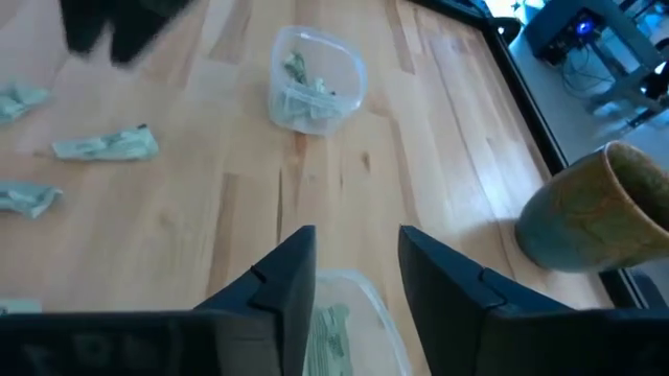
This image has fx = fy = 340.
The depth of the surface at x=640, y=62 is 102.8 in.
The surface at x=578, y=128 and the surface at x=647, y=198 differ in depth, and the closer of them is the surface at x=647, y=198.
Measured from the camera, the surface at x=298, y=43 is 12.0 in away.
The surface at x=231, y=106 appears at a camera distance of 11.8 in.
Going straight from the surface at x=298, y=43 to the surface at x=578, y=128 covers 119.1 in.
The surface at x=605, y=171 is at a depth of 10.3 in.
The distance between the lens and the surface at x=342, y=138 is 13.0 in.
